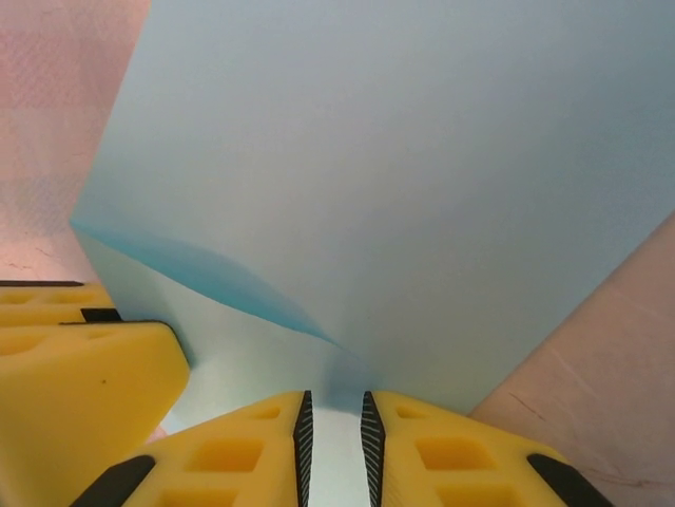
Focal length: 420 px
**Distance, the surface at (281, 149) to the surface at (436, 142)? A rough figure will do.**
0.03 m

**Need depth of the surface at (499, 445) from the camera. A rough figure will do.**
0.06 m

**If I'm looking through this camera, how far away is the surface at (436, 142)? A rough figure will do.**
0.07 m

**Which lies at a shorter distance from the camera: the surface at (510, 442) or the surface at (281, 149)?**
The surface at (510, 442)

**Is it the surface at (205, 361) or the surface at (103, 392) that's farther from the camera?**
The surface at (205, 361)

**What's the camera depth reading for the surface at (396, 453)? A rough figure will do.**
0.06 m

